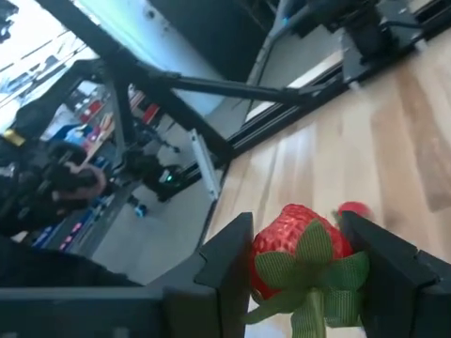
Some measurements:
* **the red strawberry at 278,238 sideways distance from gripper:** Left by 8 mm
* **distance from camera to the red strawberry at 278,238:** 86 mm
